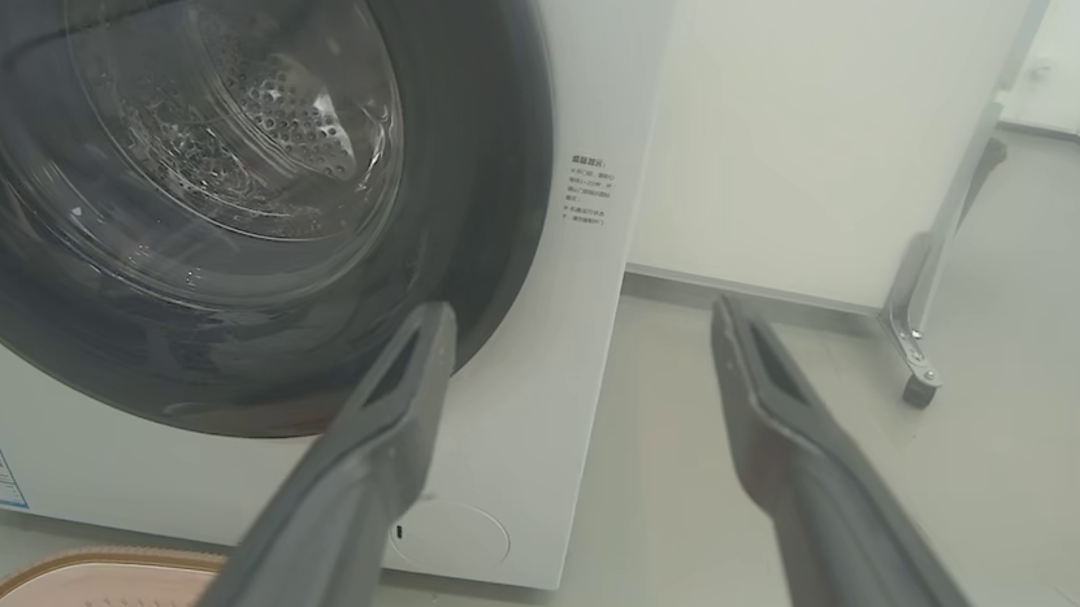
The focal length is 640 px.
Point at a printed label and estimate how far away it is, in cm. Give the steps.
Location: (589, 191)
Edges: (582, 224), (595, 158)
Size in the image = √((595 - 582)² + (224 - 158)²) = 67 px
Physical size ≈ 4.3 cm
Depth = focal length × physical size / size in the image = 640 × 4.3 / 67 = 41.1 cm
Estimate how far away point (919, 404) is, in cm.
93.8
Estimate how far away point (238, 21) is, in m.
0.41
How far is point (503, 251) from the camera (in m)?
0.36
